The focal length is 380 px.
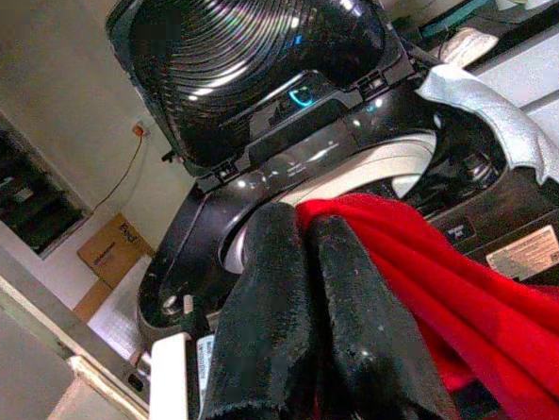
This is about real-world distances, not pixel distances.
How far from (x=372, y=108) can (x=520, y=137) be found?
1.251 feet

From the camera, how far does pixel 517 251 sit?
418mm

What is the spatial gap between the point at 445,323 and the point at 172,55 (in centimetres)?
71.8

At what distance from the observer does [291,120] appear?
78.6cm

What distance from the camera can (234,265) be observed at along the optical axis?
0.735m

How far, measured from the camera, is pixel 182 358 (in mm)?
128

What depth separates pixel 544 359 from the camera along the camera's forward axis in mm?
98

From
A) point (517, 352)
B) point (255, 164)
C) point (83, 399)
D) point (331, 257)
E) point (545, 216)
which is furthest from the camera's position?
point (255, 164)

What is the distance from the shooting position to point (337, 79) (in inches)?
28.65

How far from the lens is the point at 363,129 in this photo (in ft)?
2.459

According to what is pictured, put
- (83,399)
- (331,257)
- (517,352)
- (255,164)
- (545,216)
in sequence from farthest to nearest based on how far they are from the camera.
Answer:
1. (255,164)
2. (83,399)
3. (545,216)
4. (517,352)
5. (331,257)

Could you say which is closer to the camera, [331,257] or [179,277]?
[331,257]

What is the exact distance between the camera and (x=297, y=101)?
2.508 feet

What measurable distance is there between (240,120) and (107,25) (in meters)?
0.291

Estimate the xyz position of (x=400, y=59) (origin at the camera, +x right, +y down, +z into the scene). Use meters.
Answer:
(0.220, -0.274, 0.697)

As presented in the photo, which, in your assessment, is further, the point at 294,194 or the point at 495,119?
the point at 294,194

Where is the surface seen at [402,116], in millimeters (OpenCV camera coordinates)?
(226, -173, 709)

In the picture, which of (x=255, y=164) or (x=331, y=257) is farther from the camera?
(x=255, y=164)

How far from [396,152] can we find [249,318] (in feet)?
2.249

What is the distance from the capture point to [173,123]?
0.775m

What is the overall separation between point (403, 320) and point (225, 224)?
2.613 ft

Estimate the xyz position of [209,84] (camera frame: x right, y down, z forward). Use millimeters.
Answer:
(-133, -239, 722)

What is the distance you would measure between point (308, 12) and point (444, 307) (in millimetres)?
661
